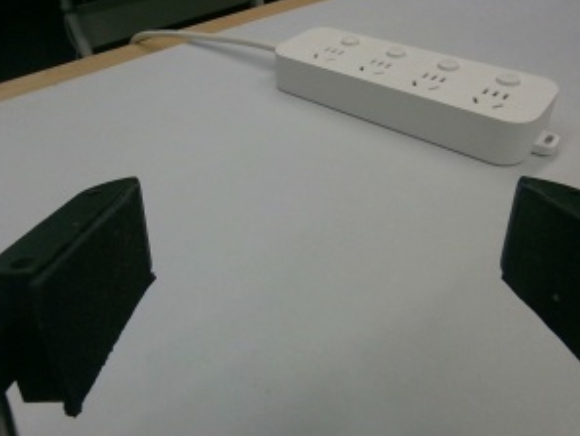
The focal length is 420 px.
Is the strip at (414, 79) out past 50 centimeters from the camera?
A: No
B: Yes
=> A
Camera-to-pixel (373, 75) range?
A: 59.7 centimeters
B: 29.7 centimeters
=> B
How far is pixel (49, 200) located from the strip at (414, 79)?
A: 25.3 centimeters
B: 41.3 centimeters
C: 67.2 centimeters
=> A
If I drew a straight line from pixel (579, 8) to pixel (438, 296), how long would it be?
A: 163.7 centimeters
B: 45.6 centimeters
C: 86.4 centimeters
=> B
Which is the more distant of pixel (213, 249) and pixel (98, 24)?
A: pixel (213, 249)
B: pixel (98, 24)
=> B
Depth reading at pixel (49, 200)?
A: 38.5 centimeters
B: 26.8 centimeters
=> B
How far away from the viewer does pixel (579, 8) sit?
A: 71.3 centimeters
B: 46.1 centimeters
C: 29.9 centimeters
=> B
